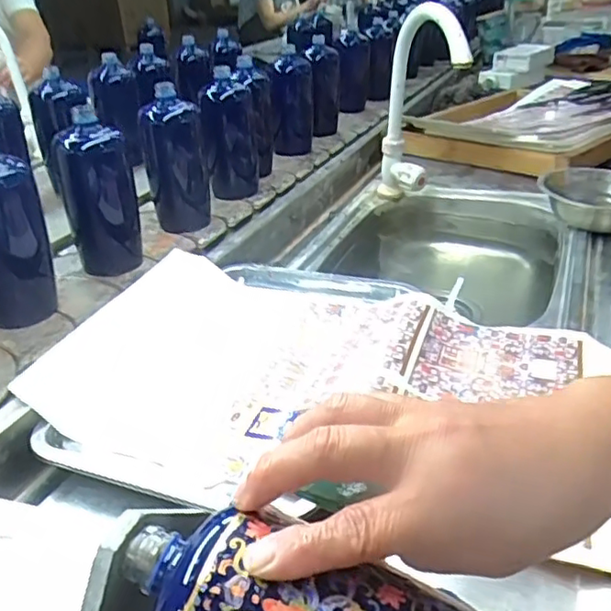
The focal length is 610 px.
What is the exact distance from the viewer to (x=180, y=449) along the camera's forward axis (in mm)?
486

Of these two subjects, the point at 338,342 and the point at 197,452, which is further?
the point at 338,342

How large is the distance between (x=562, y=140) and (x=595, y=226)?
0.950 feet

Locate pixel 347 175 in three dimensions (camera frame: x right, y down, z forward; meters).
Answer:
(0.079, -0.246, 1.152)

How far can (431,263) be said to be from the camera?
950mm

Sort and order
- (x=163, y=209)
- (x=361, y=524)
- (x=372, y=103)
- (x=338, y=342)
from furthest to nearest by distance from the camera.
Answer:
(x=372, y=103)
(x=163, y=209)
(x=338, y=342)
(x=361, y=524)

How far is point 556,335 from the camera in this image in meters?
0.601

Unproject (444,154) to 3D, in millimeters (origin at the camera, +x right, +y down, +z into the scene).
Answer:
(276, -300, 1209)

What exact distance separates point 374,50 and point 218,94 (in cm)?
67.6

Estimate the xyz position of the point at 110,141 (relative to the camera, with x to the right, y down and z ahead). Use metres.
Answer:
(-0.224, -0.189, 0.701)

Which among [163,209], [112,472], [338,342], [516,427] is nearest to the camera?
[516,427]

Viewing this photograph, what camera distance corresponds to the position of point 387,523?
0.223 metres

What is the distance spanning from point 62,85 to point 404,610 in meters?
0.984

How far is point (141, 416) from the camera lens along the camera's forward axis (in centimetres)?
51.6

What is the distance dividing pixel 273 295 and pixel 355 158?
1.777ft

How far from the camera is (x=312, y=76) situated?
119.4cm

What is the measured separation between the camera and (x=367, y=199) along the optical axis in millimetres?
1000

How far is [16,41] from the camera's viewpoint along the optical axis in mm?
1734

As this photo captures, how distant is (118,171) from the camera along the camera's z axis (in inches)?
28.33

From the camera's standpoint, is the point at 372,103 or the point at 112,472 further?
the point at 372,103

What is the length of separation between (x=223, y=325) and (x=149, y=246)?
0.227 meters

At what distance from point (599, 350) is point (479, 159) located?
24.85 inches
